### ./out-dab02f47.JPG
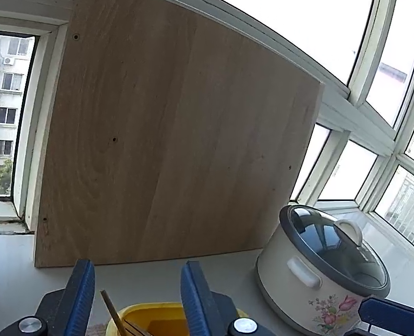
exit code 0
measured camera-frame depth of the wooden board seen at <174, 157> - 457 mm
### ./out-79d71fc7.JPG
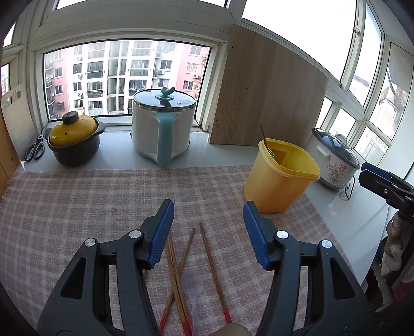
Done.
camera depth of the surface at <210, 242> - 269 mm
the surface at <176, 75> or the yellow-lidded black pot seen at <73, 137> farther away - the surface at <176, 75>
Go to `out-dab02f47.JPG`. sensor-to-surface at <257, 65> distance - 498 mm
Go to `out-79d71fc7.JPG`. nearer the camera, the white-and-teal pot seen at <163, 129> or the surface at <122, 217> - the surface at <122, 217>
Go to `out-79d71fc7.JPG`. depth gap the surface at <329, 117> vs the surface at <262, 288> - 621 mm
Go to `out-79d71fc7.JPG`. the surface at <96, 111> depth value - 465 mm
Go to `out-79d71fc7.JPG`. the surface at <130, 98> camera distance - 489 mm
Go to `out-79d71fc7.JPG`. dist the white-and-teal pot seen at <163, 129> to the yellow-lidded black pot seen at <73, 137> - 227 mm
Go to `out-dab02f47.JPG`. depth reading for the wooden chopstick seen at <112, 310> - 190 mm
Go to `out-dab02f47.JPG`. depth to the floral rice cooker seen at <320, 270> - 426 mm
